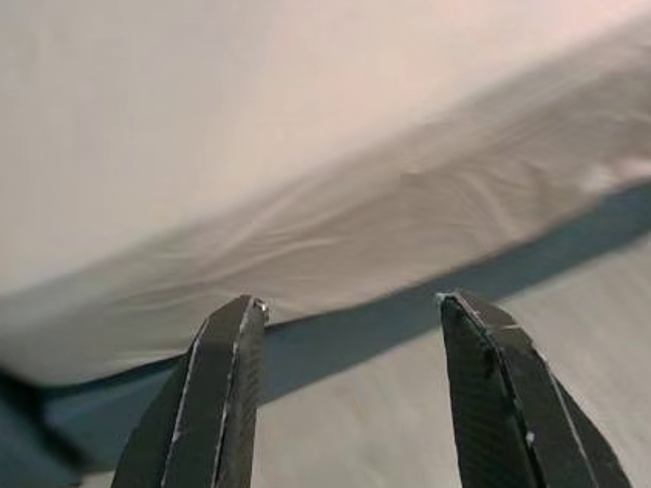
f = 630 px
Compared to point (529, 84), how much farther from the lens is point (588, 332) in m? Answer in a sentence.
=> Along the viewing axis, point (588, 332) lies beyond point (529, 84) by 0.311 metres.
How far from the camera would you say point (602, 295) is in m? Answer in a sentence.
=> Seen from the camera, point (602, 295) lies at a depth of 0.949 metres.
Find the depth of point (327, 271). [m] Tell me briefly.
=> The photo places point (327, 271) at a depth of 0.679 metres.
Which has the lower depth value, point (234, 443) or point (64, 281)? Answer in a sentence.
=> Between point (64, 281) and point (234, 443), the nearer to the camera turns out to be point (234, 443).
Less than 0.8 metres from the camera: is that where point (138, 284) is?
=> yes
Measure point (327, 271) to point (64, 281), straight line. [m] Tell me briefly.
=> Between point (327, 271) and point (64, 281), the distance is 0.265 metres.
